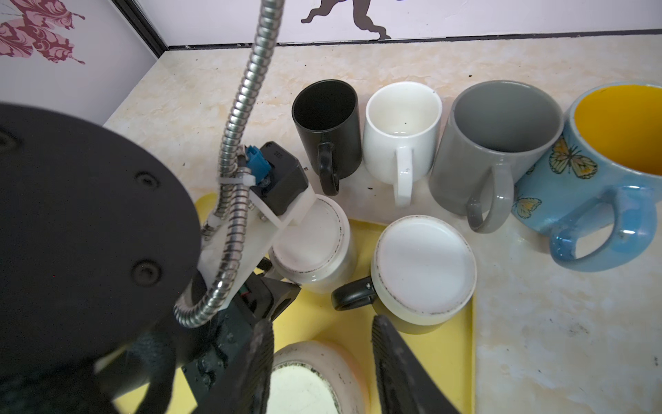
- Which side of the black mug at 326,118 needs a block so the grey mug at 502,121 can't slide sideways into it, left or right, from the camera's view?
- right
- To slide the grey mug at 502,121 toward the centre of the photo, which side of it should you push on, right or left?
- right
